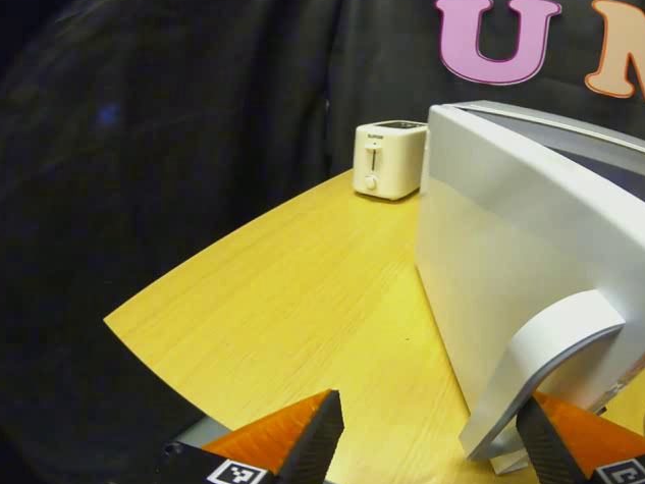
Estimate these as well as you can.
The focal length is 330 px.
Pixel x=399, y=374 is how far from the camera? (Unit: centimeters) 28.7 centimeters
what is distance of pixel x=322, y=404 to the camera
(Unit: centimeters) 12.5 centimeters
90 centimeters: is pixel x=571, y=83 farther than that from the camera? (yes/no) no
Can you estimate how far pixel x=399, y=374 is from pixel x=312, y=62? (Unit: centimeters) 89.1 centimeters
need distance pixel x=198, y=178 to pixel x=303, y=95
(Unit: centimeters) 40.0 centimeters
